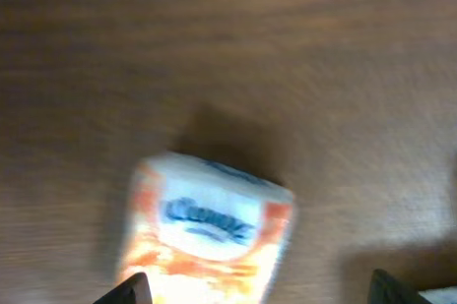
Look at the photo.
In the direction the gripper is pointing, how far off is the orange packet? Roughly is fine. 0.02 meters.
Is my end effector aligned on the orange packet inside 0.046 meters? Yes.
